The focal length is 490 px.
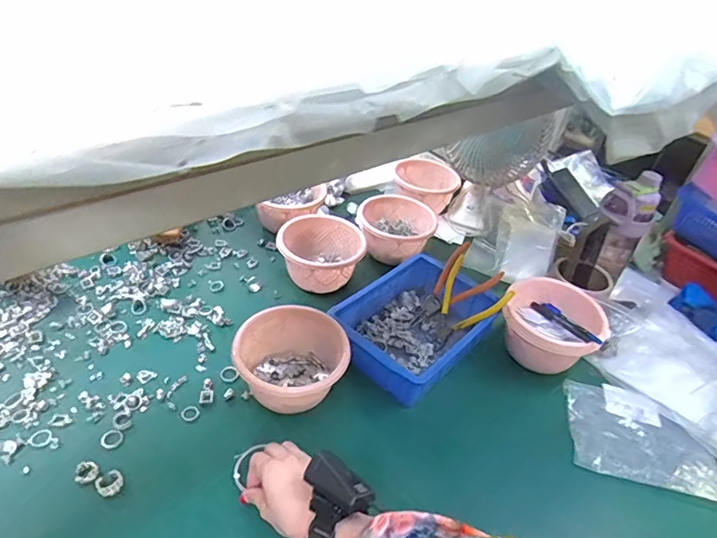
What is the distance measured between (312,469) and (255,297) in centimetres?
40.7

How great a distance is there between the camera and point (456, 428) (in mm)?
711

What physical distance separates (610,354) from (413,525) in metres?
0.54

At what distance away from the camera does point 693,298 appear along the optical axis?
0.93m

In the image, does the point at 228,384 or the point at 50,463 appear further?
the point at 228,384

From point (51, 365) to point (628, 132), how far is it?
0.73m

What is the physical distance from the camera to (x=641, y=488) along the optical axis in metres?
0.64

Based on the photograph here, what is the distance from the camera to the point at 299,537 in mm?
480

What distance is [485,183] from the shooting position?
1.01 metres

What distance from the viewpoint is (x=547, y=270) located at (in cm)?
98.1

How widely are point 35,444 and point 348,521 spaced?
398mm

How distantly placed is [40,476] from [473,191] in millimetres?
935

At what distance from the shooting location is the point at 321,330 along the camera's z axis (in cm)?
69.3

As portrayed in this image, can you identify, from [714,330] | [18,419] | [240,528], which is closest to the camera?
[240,528]

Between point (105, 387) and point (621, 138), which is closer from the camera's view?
point (621, 138)

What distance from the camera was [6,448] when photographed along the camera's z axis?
0.57 metres

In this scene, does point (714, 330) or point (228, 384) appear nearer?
point (228, 384)

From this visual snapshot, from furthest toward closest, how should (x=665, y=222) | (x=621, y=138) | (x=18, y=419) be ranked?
(x=665, y=222)
(x=18, y=419)
(x=621, y=138)

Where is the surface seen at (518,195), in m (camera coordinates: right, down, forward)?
(0.359, -0.165, 1.087)

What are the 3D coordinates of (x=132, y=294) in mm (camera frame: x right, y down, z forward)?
(-373, 41, 799)

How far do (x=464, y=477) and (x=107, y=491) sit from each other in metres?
0.45

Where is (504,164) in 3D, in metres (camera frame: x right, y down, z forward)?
(0.313, -0.224, 1.042)

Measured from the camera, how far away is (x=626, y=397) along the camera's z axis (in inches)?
29.89
